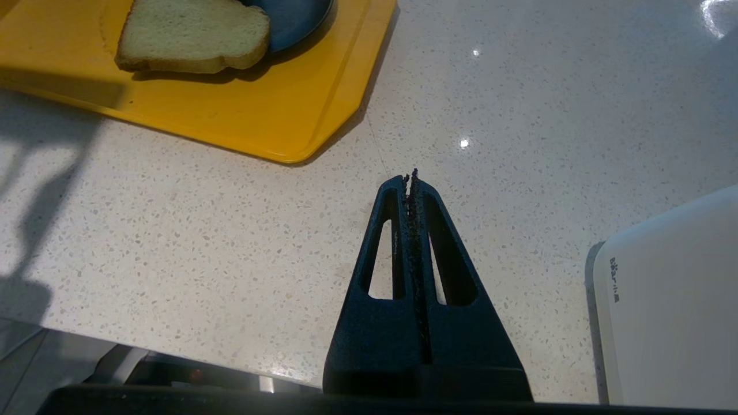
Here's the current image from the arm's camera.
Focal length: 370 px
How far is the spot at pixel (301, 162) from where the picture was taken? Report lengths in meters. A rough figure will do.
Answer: around 0.33 m
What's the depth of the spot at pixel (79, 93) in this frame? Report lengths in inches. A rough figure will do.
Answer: around 14 in
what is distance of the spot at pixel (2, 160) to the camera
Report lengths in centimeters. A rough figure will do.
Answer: around 31 cm
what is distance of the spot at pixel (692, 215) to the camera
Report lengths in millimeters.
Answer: around 227 mm
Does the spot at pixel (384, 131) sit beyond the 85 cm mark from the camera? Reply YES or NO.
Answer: NO
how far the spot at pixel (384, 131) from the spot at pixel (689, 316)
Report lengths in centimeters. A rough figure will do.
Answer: around 26 cm
